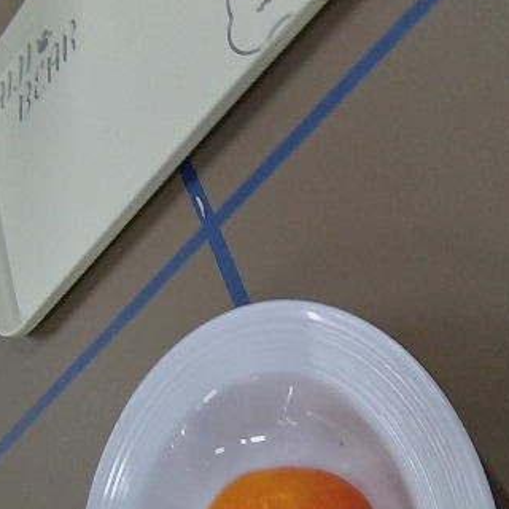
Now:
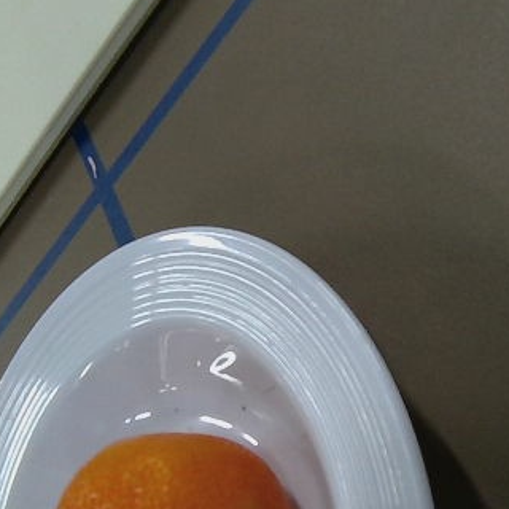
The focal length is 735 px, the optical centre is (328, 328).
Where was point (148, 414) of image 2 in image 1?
[262, 438]
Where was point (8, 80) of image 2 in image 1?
[116, 107]
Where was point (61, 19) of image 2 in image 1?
[168, 60]
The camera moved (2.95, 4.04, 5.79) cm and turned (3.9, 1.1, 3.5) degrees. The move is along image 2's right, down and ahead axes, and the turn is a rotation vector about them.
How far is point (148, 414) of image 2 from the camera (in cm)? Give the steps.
Same point in image 1: (262, 438)
Lens distortion: small
With the camera's turn undone = (262, 438) rotated by (-3.9, -1.1, -3.5) degrees = (255, 494)
Shift in x = 255 − 148 = 107 px
Pixels from centre = 255 − 328 = -73 px
Depth = (focal length × move right − pixels from centre × move ahead) ÷ shift = (735 × 2.95 − (-73) × 5.79) ÷ 107 = (2168.25 − (-422.67)) ÷ 107 = 2590.92 ÷ 107 = 24.2 cm
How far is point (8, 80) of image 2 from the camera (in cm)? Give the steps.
Same point in image 1: (116, 107)
Lens distortion: small
With the camera's turn undone = (116, 107) rotated by (-3.9, -1.1, -3.5) degrees = (93, 173)
Shift in y = 173 − 80 = 93 px
Pixels from centre = 173 − 328 = -155 px
Depth = (focal length × move down − pixels from centre × move ahead) ÷ shift = (735 × 4.04 − (-155) × 5.79) ÷ 93 = (2969.4 − (-897.45)) ÷ 93 = 3866.85 ÷ 93 = 41.6 cm
